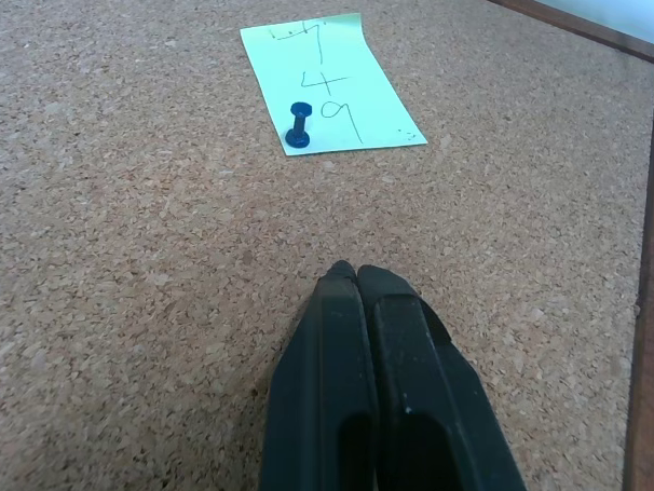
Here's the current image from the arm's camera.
Guess how far the spot at (x=436, y=196) is from the lens. In cm, please. Reply in plain English.
Answer:
The depth of the spot at (x=436, y=196) is 13.3 cm.
Give the 3D distance separating the spot at (x=334, y=162) and the spot at (x=485, y=45). In cm, please. Reply in plain English.
Answer:
Measured in 3D, the distance from the spot at (x=334, y=162) to the spot at (x=485, y=45) is 12.4 cm.
How far away does the spot at (x=416, y=214) sit from the point where this was shot (cm)? Reply in plain English.
Answer:
The spot at (x=416, y=214) has a depth from the camera of 12.7 cm.
